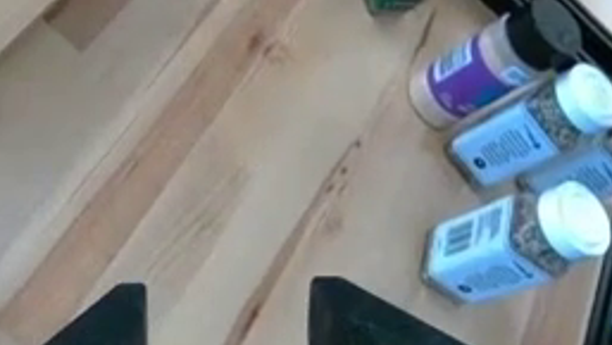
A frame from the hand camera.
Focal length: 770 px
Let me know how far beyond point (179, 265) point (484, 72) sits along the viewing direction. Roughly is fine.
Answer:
Around 0.12 m
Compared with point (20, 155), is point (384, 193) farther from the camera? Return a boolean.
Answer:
True
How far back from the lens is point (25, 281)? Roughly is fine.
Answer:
Around 0.37 m
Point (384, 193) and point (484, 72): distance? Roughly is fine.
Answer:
Around 0.11 m
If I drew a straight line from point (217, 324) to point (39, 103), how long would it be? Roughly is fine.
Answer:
Around 0.16 m
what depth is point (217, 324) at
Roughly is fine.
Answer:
Around 0.43 m
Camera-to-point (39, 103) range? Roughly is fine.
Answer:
Around 0.41 m
